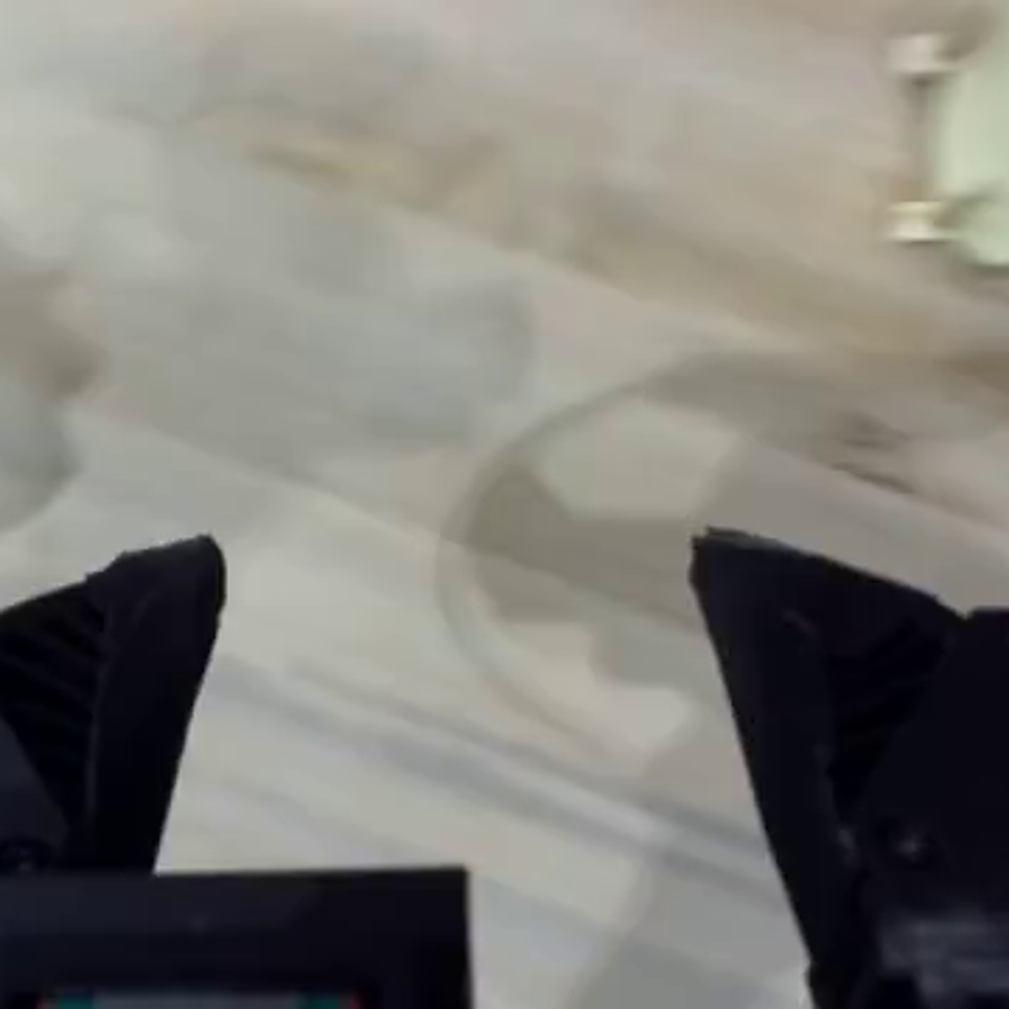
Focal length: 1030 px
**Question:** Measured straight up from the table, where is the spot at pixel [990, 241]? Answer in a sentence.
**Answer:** The spot at pixel [990, 241] is 4.6 cm above the table.

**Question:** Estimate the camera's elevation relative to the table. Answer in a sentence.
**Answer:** The lens's height over the table is 46.9 cm.

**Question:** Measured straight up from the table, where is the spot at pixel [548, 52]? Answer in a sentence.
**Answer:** Relative to the table, the height of the spot at pixel [548, 52] is 0.0 cm.

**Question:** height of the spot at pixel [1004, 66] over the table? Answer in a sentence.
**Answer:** Measured up from the table, the spot at pixel [1004, 66] is at 5.7 cm.

